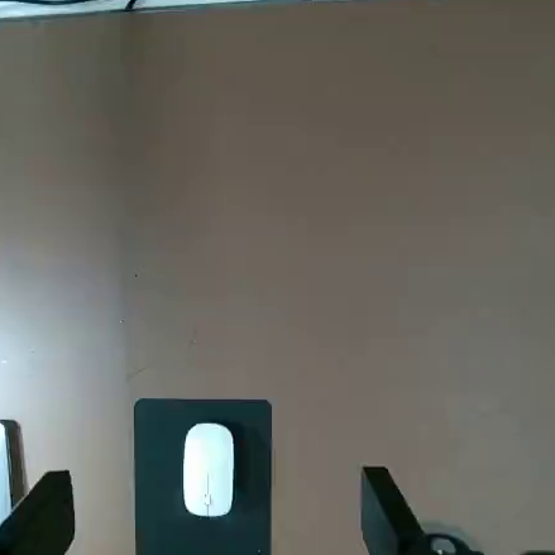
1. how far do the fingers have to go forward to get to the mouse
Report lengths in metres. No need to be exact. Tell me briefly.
0.39 meters.
